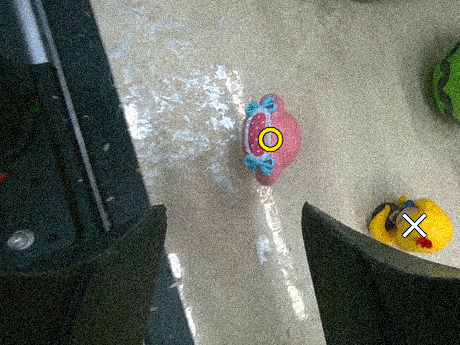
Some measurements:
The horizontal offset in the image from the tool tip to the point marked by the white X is 4.5 inches to the right.
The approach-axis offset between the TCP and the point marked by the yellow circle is 1.6 inches.
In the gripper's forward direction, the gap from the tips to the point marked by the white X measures 0.3 inches.
